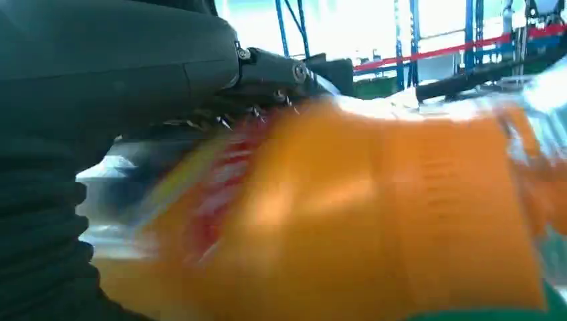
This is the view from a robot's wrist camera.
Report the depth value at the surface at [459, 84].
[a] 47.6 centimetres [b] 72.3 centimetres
[b] 72.3 centimetres
